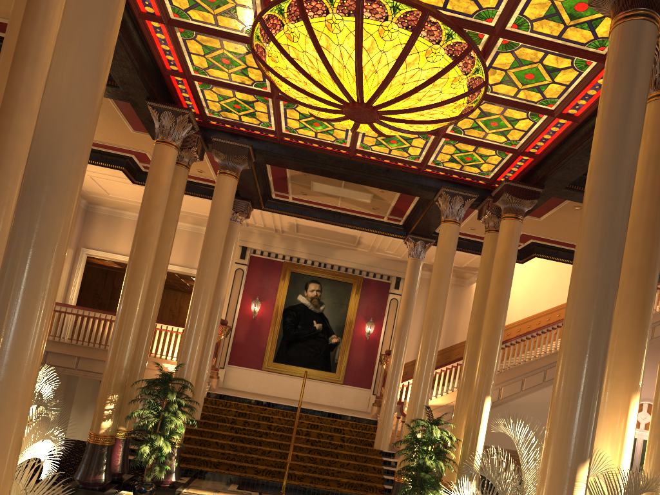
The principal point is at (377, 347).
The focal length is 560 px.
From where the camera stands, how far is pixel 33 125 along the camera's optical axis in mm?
4632

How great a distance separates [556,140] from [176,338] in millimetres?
17975

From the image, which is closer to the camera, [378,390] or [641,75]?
[641,75]

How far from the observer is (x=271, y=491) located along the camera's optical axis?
35.1ft

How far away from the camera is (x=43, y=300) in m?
3.70

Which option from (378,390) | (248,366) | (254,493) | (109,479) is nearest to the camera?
(109,479)

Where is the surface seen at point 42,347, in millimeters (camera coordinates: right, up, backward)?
(-2231, 2, -3773)

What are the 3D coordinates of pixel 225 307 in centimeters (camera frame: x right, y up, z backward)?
(-464, 123, -1746)

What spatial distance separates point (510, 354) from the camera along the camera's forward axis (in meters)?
14.5

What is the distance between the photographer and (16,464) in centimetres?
373

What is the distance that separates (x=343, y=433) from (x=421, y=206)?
5397 mm

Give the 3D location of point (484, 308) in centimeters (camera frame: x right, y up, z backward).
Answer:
(192, 68, -981)

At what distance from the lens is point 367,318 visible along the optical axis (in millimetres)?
17740

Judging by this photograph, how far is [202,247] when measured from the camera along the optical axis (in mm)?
9340

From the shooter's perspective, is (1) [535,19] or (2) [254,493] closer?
(1) [535,19]

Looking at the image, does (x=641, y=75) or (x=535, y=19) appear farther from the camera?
(x=535, y=19)

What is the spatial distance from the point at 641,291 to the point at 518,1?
306cm

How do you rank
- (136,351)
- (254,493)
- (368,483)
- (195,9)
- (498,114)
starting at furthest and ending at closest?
(368,483) → (254,493) → (136,351) → (498,114) → (195,9)

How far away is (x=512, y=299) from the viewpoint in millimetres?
18617

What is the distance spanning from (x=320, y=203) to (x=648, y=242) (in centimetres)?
893

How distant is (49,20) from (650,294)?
5.65 m

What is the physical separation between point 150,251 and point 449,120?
186 inches

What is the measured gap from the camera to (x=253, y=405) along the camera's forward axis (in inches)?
529
